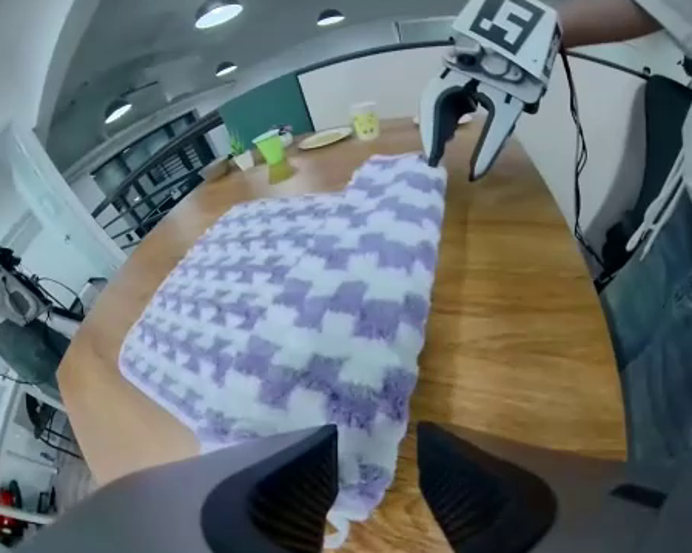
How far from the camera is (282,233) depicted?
0.282 m

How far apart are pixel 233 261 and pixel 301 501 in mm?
265

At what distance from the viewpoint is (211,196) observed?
58.3 centimetres

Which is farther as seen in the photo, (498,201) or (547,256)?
(498,201)

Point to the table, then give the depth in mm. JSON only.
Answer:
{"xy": [518, 322], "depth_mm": 135}

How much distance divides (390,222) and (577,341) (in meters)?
0.177

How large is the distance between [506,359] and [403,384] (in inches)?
2.87

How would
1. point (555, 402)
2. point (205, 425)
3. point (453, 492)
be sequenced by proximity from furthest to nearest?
point (205, 425) > point (555, 402) > point (453, 492)

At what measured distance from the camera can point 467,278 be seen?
0.577 ft

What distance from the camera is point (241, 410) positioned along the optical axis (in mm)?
142

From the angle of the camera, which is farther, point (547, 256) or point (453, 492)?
point (547, 256)

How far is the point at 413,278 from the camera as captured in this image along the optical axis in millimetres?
161

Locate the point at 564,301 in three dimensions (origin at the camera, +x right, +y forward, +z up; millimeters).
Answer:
(167, 132, -13)

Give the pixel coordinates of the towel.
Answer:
(304,291)

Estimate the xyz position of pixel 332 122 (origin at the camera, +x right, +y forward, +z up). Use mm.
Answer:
(-54, 685, 486)

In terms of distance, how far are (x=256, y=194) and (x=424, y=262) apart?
0.409 m

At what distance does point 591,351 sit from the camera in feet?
0.330

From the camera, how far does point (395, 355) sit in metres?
0.129

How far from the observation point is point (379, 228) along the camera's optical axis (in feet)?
0.672
